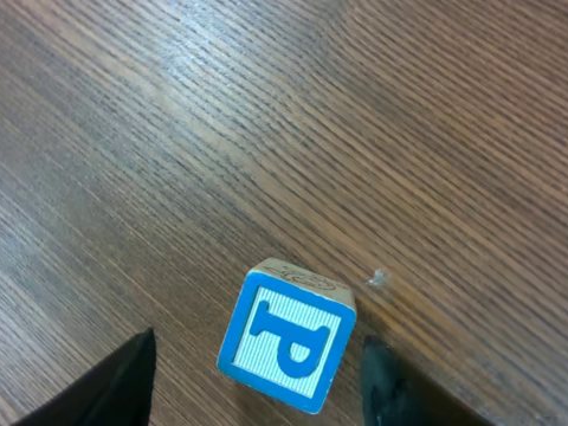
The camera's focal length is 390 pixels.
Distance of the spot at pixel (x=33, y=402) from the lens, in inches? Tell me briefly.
The distance between the lens and the spot at pixel (x=33, y=402) is 5.6 in.
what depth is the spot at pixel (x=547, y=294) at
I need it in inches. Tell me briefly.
Relative to the camera, the spot at pixel (x=547, y=294) sits at a depth of 4.7 in.
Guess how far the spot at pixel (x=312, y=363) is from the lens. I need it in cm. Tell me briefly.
The spot at pixel (x=312, y=363) is at a depth of 9.8 cm.
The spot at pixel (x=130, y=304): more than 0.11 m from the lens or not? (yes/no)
yes
